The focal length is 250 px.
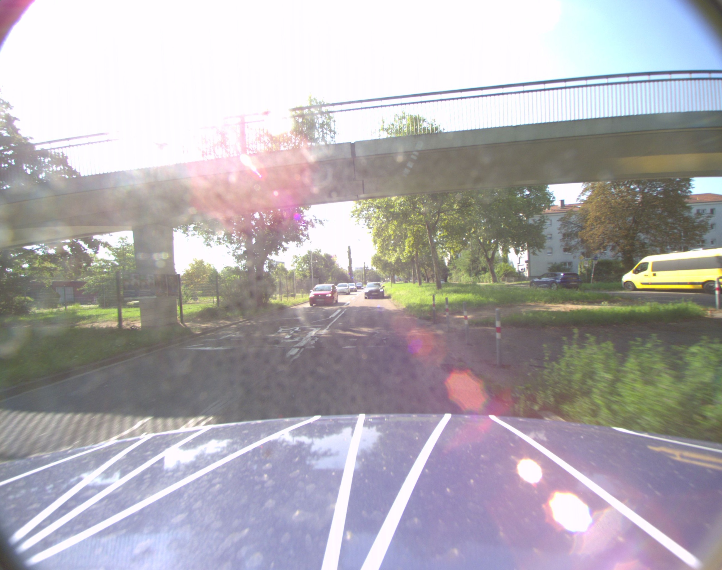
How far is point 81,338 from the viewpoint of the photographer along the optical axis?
654 cm

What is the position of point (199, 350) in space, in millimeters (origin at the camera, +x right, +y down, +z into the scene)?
(-4271, 1644, 6659)

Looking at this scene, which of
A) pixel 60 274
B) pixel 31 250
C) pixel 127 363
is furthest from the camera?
pixel 60 274

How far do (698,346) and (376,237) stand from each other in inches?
851

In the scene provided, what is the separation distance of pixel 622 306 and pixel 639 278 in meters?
9.98

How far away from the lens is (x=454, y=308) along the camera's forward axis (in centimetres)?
1299

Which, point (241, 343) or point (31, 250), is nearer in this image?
point (241, 343)

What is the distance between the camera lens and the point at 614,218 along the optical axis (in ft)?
90.4

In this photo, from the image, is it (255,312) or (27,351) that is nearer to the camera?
(27,351)

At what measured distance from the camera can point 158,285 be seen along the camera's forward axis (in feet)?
29.8

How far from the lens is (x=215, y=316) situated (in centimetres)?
1183

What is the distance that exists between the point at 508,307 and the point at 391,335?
630 centimetres

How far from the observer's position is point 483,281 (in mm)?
59058

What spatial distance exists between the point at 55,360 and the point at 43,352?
1049 millimetres

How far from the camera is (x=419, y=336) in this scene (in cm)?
881

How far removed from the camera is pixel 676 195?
23238 millimetres

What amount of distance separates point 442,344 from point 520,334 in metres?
2.15

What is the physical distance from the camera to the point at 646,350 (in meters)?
5.54

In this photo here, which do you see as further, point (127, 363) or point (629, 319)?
point (629, 319)

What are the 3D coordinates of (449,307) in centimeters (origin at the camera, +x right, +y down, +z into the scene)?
(464, 104, 1354)

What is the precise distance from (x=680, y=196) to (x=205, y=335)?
3904 cm

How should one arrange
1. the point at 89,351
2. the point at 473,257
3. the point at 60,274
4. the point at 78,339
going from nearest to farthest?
the point at 89,351, the point at 78,339, the point at 60,274, the point at 473,257

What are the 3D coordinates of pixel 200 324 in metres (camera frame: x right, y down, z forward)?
(-6.80, 1.54, 10.68)
